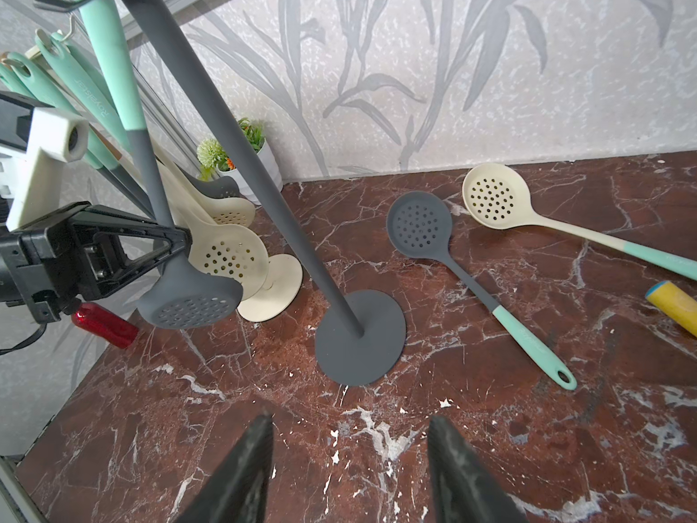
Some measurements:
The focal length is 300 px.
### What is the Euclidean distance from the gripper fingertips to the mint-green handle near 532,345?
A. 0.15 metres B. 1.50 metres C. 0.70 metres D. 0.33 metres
D

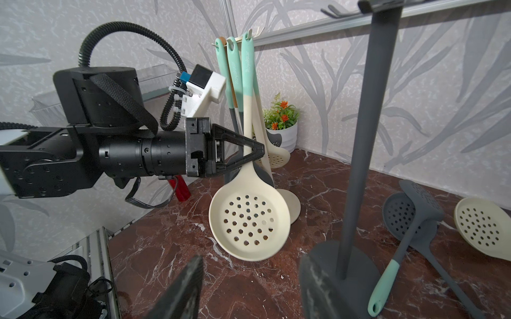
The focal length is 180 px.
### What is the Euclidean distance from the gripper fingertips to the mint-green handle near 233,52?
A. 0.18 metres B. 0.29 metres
B

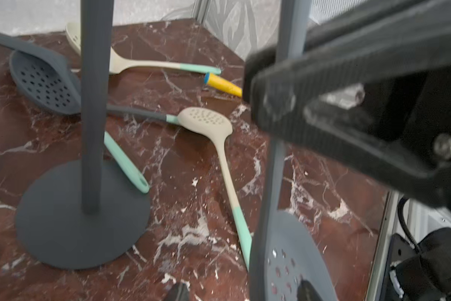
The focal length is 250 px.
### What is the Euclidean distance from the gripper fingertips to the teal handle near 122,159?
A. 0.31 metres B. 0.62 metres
A

